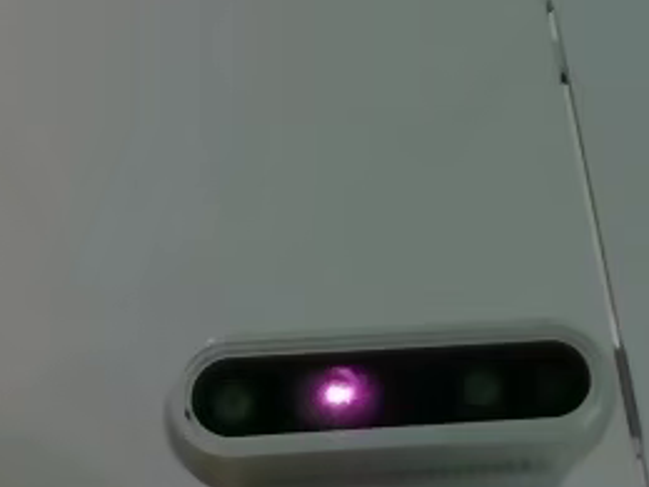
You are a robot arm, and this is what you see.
**Question:** Is the point at (61,103) located more distant from the camera compared to the point at (383,390)? Return a boolean.
**Answer:** true

**Question:** please estimate depth for the point at (420,151)
Use cm.
**Answer:** about 72.2 cm

**Question:** If I'm looking through this camera, how far away is the point at (86,373), in cm?
**Answer:** about 75.1 cm

**Question:** What is the distance between the point at (383,390) and the point at (61,103), measured point to point, in cm?
**Answer:** about 43.8 cm

**Question:** In three-dimensional space, how far apart are the point at (86,373) and the point at (420,151), in cm?
**Answer:** about 19.3 cm

